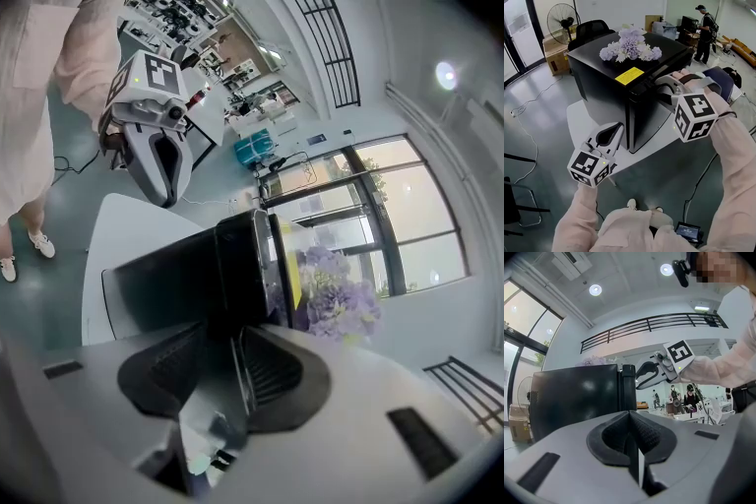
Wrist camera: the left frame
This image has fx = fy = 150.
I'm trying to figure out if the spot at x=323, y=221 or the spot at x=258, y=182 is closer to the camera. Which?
the spot at x=323, y=221
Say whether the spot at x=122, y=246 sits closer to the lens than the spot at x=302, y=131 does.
yes
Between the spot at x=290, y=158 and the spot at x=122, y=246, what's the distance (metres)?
4.2 meters
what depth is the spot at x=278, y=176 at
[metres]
3.7 meters
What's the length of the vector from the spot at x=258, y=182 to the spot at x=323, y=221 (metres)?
2.0 meters
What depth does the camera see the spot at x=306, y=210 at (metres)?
3.3 meters
